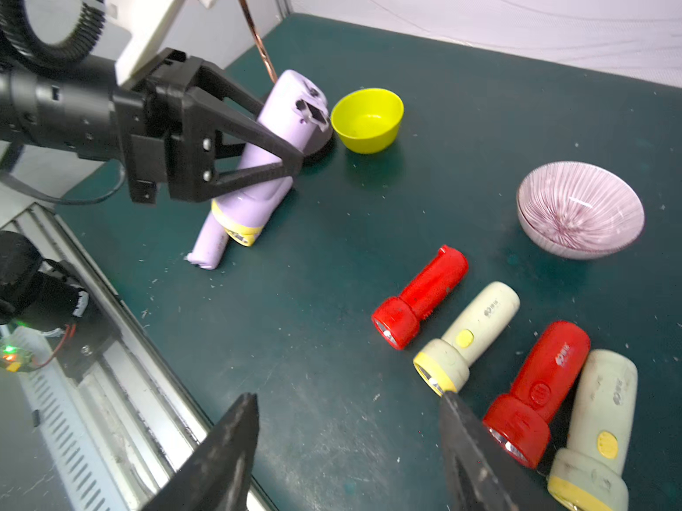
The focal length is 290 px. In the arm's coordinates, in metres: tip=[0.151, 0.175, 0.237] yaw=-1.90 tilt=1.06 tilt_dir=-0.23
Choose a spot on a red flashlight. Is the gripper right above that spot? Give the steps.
Red flashlight: at (398, 316)
Spot straight below the gripper: (386, 438)
Offset right in the image ≈ 0.021 m
Offset up in the image ≈ 0.098 m
Image right, in the arm's axes = (cos(yaw), sin(yaw)) = (cos(-1.90), sin(-1.90)) = (-0.323, -0.946)
Image up, in the arm's axes = (-sin(yaw), cos(yaw)) = (0.946, -0.323)
Move = offset right × image right + offset up × image up = 0.021 × (-0.323, -0.946) + 0.098 × (0.946, -0.323) = (0.086, -0.052) m
Goal = tip + move = (0.151, 0.175) + (0.086, -0.052) = (0.237, 0.123) m
Length of the move = √(0.086² + (-0.052)²) = 0.100 m
Lined up (within 0.02 m)? 0.100 ≥ 0.02, so no
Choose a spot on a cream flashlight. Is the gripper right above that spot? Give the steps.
Cream flashlight: at (588, 486)
Spot straight below the gripper: (386, 438)
Offset right in the image ≈ 0.144 m
Offset up in the image ≈ -0.029 m
Image right, in the arm's axes = (cos(yaw), sin(yaw)) = (cos(-1.90), sin(-1.90)) = (-0.323, -0.946)
Image up, in the arm's axes = (-sin(yaw), cos(yaw)) = (0.946, -0.323)
Move = offset right × image right + offset up × image up = 0.144 × (-0.323, -0.946) + (-0.029) × (0.946, -0.323) = (-0.074, -0.127) m
Goal = tip + move = (0.151, 0.175) + (-0.074, -0.127) = (0.077, 0.048) m
Length of the move = √((-0.074)² + (-0.127)²) = 0.147 m
Lined up (within 0.02 m)? 0.147 ≥ 0.02, so no
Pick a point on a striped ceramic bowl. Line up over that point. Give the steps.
Striped ceramic bowl: at (579, 208)
Spot straight below the gripper: (386, 438)
Offset right in the image ≈ 0.245 m
Offset up in the image ≈ 0.216 m
Image right, in the arm's axes = (cos(yaw), sin(yaw)) = (cos(-1.90), sin(-1.90)) = (-0.323, -0.946)
Image up, in the arm's axes = (-sin(yaw), cos(yaw)) = (0.946, -0.323)
Move = offset right × image right + offset up × image up = 0.245 × (-0.323, -0.946) + 0.216 × (0.946, -0.323) = (0.125, -0.302) m
Goal = tip + move = (0.151, 0.175) + (0.125, -0.302) = (0.276, -0.127) m
Length of the move = √(0.125² + (-0.302)²) = 0.327 m
Lined up already (within 0.02 m)? 0.327 ≥ 0.02, so no
